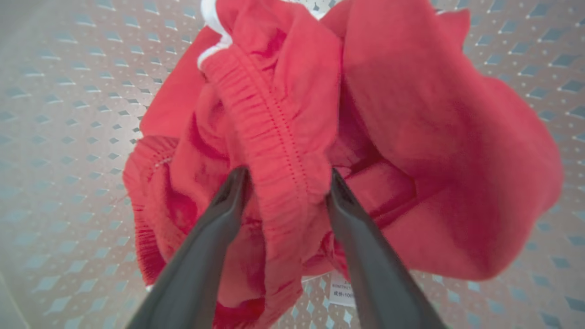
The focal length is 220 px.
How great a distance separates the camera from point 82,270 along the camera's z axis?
12.1 cm

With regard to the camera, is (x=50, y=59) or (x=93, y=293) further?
(x=93, y=293)

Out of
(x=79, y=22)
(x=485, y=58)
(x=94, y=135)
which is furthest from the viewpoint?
(x=94, y=135)

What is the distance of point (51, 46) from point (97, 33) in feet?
0.063

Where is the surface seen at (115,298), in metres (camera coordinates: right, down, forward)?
(-0.107, 0.085, 0.129)

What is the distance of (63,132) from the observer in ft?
0.400

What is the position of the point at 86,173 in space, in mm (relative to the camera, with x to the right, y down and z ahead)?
(-133, 10, 138)

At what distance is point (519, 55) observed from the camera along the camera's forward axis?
0.334 ft

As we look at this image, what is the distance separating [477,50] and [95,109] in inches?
8.79

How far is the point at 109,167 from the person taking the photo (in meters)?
0.153

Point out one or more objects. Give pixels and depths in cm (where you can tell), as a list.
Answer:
- basket (68, 114): 12.0 cm
- clothing (411, 137)

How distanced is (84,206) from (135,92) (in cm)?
7.9

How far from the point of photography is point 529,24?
9.2 cm

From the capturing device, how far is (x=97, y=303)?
120 millimetres

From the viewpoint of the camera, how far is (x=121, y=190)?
0.518 feet

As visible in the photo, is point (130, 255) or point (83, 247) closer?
point (83, 247)

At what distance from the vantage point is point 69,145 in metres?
0.127

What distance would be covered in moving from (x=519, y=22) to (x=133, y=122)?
0.232 meters
